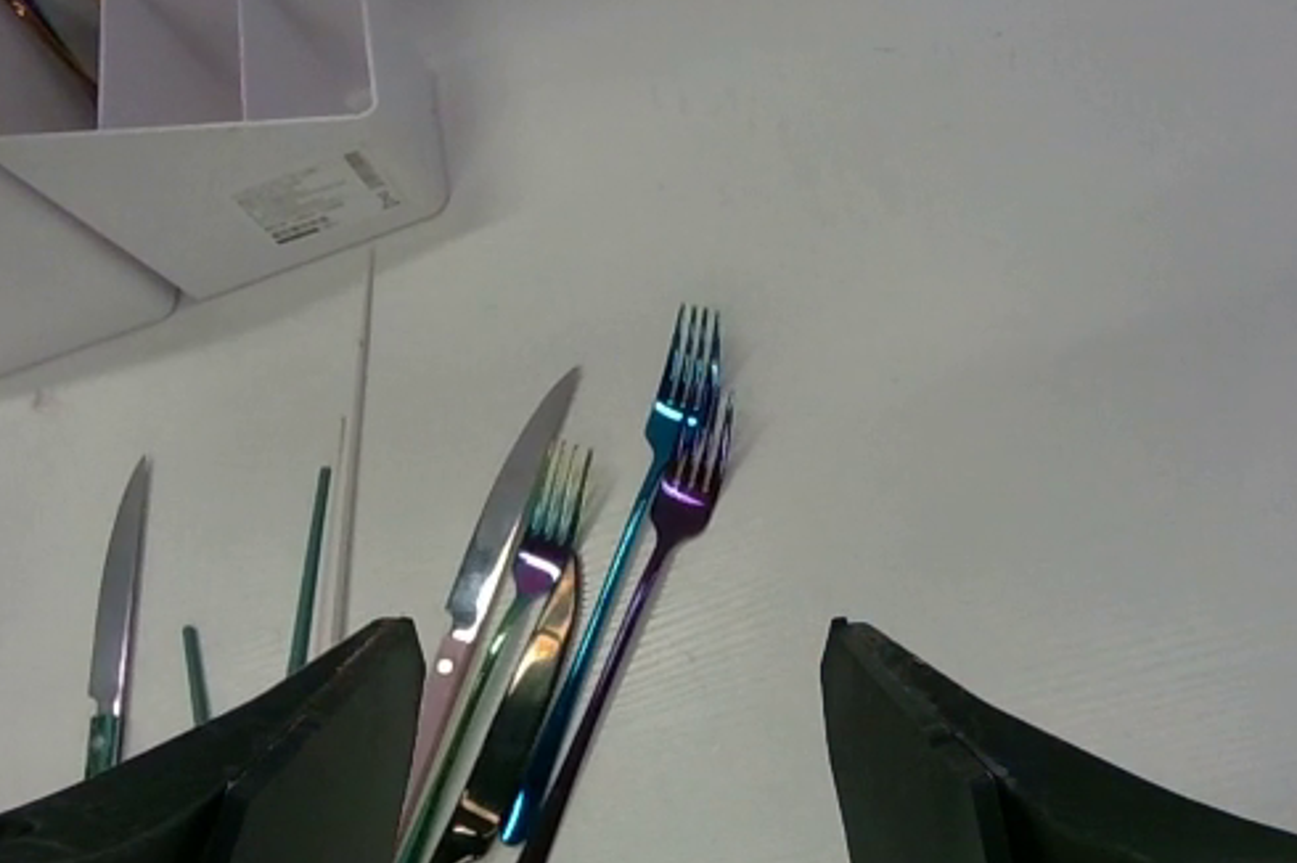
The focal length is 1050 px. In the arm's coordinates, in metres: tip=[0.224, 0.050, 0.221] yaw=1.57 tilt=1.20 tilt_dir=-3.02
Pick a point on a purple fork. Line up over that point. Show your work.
Purple fork: at (692, 483)
Where the gripper would land: (816, 768)
Gap right in the image: about -0.041 m
Gap up in the image: about 0.106 m
Image right, in the arm's axes = (cos(yaw), sin(yaw)) = (cos(1.57), sin(1.57)) = (0.001, 1.000)
Image up, in the arm's axes = (-sin(yaw), cos(yaw)) = (-1.000, 0.001)
Move = gap right * image right + gap up * image up = -0.041 * (0.001, 1.000) + 0.106 * (-1.000, 0.001) = (-0.106, -0.041) m
New position = tip + move = (0.224, 0.050) + (-0.106, -0.041) = (0.118, 0.009) m
Distance to move = sqrt((-0.106)^2 + (-0.041)^2) = 0.114 m
Already lined up (within 0.02 m)? 0.114 >= 0.02, so no
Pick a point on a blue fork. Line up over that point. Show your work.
Blue fork: at (686, 395)
Where the gripper would land: (816, 768)
Gap right in the image: about -0.042 m
Gap up in the image: about 0.142 m
Image right, in the arm's axes = (cos(yaw), sin(yaw)) = (cos(1.57), sin(1.57)) = (0.001, 1.000)
Image up, in the arm's axes = (-sin(yaw), cos(yaw)) = (-1.000, 0.001)
Move = gap right * image right + gap up * image up = -0.042 * (0.001, 1.000) + 0.142 * (-1.000, 0.001) = (-0.142, -0.042) m
New position = tip + move = (0.224, 0.050) + (-0.142, -0.042) = (0.082, 0.008) m
Distance to move = sqrt((-0.142)^2 + (-0.042)^2) = 0.148 m
Already lined up (within 0.02 m)? 0.148 >= 0.02, so no
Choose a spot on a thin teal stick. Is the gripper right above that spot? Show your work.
Thin teal stick: at (321, 496)
Where the gripper would land: (816, 768)
Gap right in the image: about -0.204 m
Gap up in the image: about 0.118 m
Image right, in the arm's axes = (cos(yaw), sin(yaw)) = (cos(1.57), sin(1.57)) = (0.001, 1.000)
Image up, in the arm's axes = (-sin(yaw), cos(yaw)) = (-1.000, 0.001)
Move = gap right * image right + gap up * image up = -0.204 * (0.001, 1.000) + 0.118 * (-1.000, 0.001) = (-0.118, -0.204) m
New position = tip + move = (0.224, 0.050) + (-0.118, -0.204) = (0.106, -0.154) m
Distance to move = sqrt((-0.118)^2 + (-0.204)^2) = 0.236 m
Lined up (within 0.02 m)? 0.236 >= 0.02, so no
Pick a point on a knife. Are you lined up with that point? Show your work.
Knife: at (123, 575)
Where the gripper would land: (816, 768)
Gap right in the image: about -0.305 m
Gap up in the image: about 0.090 m
Image right, in the arm's axes = (cos(yaw), sin(yaw)) = (cos(1.57), sin(1.57)) = (0.001, 1.000)
Image up, in the arm's axes = (-sin(yaw), cos(yaw)) = (-1.000, 0.001)
Move = gap right * image right + gap up * image up = -0.305 * (0.001, 1.000) + 0.090 * (-1.000, 0.001) = (-0.090, -0.305) m
New position = tip + move = (0.224, 0.050) + (-0.090, -0.305) = (0.134, -0.255) m
Distance to move = sqrt((-0.090)^2 + (-0.305)^2) = 0.318 m
Lined up (within 0.02 m)? 0.318 >= 0.02, so no
